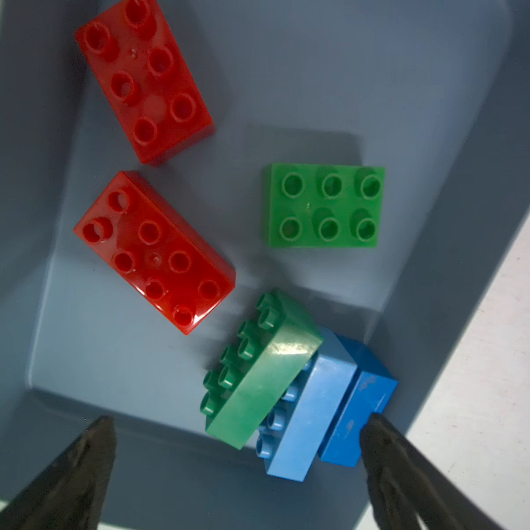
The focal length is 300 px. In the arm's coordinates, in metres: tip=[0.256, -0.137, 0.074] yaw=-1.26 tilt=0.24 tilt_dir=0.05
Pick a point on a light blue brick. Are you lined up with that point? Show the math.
Light blue brick: at (308, 413)
Spot straight below the gripper: (236, 360)
Offset right in the image ≈ 0.033 m
Offset up in the image ≈ -0.023 m
Image right, in the arm's axes = (cos(yaw), sin(yaw)) = (cos(-1.26), sin(-1.26)) = (0.306, -0.952)
Image up, in the arm's axes = (-sin(yaw), cos(yaw)) = (0.952, 0.306)
Move = offset right × image right + offset up × image up = 0.033 × (0.306, -0.952) + (-0.023) × (0.952, 0.306) = (-0.012, -0.038) m
New position = tip + move = (0.256, -0.137) + (-0.012, -0.038) = (0.244, -0.175) m
Length of the move = √((-0.012)² + (-0.038)²) = 0.040 m
Lined up (within 0.02 m)? 0.040 ≥ 0.02, so no
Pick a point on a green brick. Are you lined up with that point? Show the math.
Green brick: at (263, 367)
Spot straight below the gripper: (236, 360)
Offset right in the image ≈ 0.011 m
Offset up in the image ≈ 0.002 m
Image right, in the arm's axes = (cos(yaw), sin(yaw)) = (cos(-1.26), sin(-1.26)) = (0.306, -0.952)
Image up, in the arm's axes = (-sin(yaw), cos(yaw)) = (0.952, 0.306)
Move = offset right × image right + offset up × image up = 0.011 × (0.306, -0.952) + 0.002 × (0.952, 0.306) = (0.005, -0.010) m
New position = tip + move = (0.256, -0.137) + (0.005, -0.010) = (0.261, -0.147) m
Length of the move = √(0.005² + (-0.010)²) = 0.011 m
Lined up (within 0.02 m)? 0.011 < 0.02, so yes
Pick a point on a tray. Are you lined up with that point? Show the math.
Tray: at (15, 230)
Spot straight below the gripper: (236, 360)
Offset right in the image ≈ -0.087 m
Offset up in the image ≈ 0.055 m
Image right, in the arm's axes = (cos(yaw), sin(yaw)) = (cos(-1.26), sin(-1.26)) = (0.306, -0.952)
Image up, in the arm's axes = (-sin(yaw), cos(yaw)) = (0.952, 0.306)
Move = offset right × image right + offset up × image up = -0.087 × (0.306, -0.952) + 0.055 × (0.952, 0.306) = (0.026, 0.100) m
New position = tip + move = (0.256, -0.137) + (0.026, 0.100) = (0.282, -0.037) m
Length of the move = √(0.026² + 0.100²) = 0.103 m
Lined up (within 0.02 m)? 0.103 ≥ 0.02, so no
